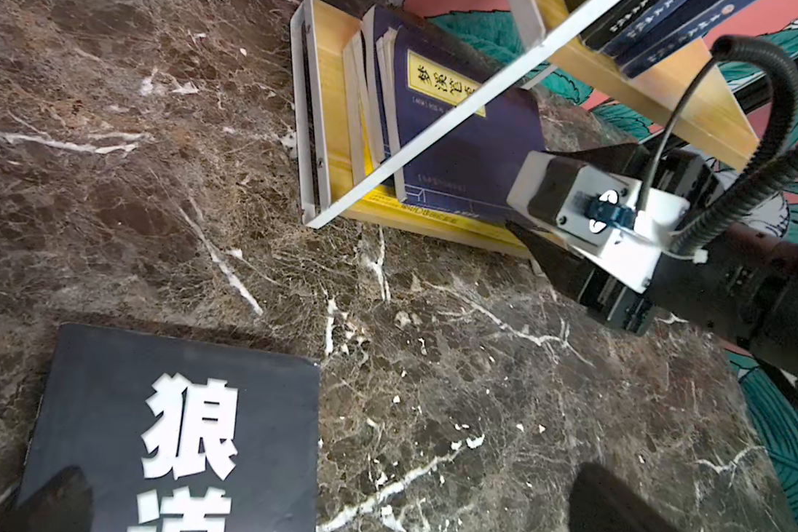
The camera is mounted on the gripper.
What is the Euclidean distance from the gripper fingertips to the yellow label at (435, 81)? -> From the fingertips, the distance to the yellow label at (435, 81) comes to 34.5 cm.
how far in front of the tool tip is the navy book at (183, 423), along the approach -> For the fingertips to be even with the navy book at (183, 423), the arm must advance 12.0 cm.
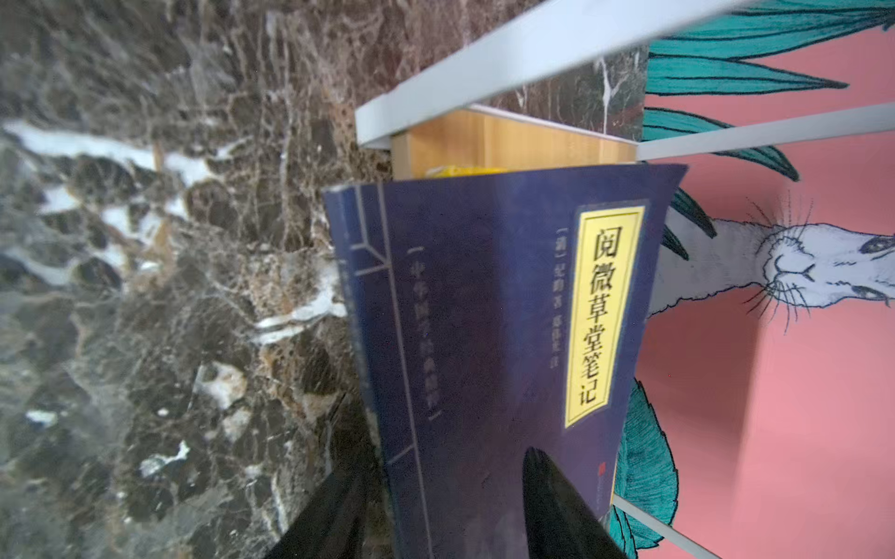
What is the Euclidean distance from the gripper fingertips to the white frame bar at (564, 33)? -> From the fingertips, the distance to the white frame bar at (564, 33) comes to 10.4 cm.
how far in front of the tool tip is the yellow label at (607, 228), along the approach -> For the fingertips to be even with the yellow label at (607, 228), the arm must advance 5.0 cm.
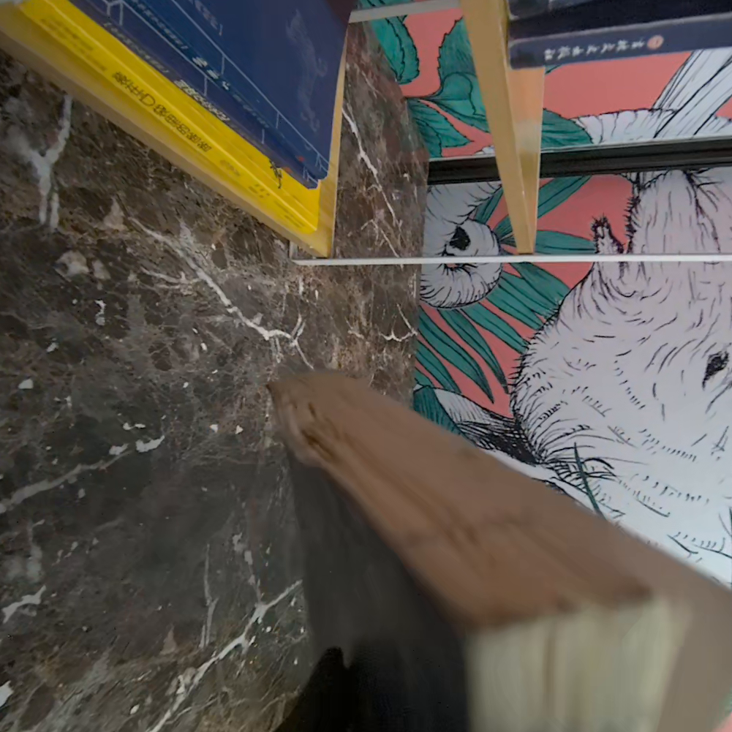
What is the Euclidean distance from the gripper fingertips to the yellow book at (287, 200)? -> From the fingertips, the distance to the yellow book at (287, 200) comes to 30.5 cm.
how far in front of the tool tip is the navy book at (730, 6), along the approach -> For the fingertips to be even with the navy book at (730, 6), the arm must advance 12.2 cm.
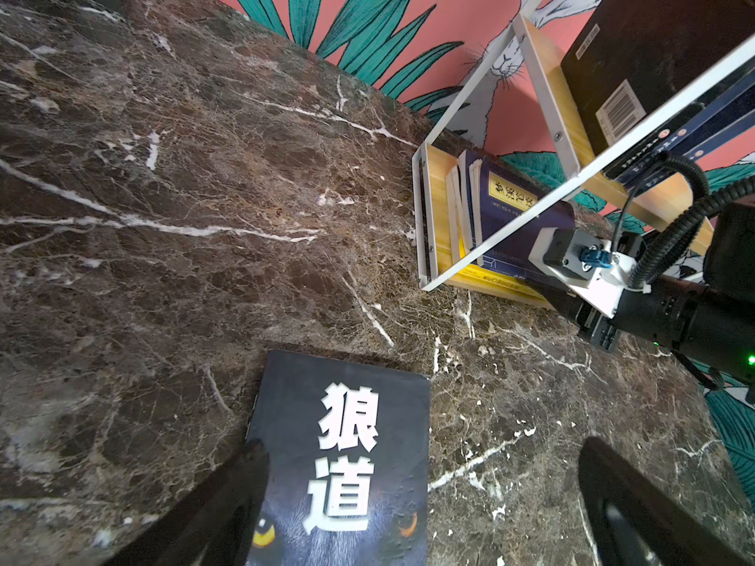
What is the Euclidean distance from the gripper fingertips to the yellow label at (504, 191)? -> From the fingertips, the distance to the yellow label at (504, 191) comes to 35.4 cm.
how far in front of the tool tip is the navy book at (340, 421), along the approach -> For the fingertips to be even with the navy book at (340, 421), the arm must advance 11.7 cm.
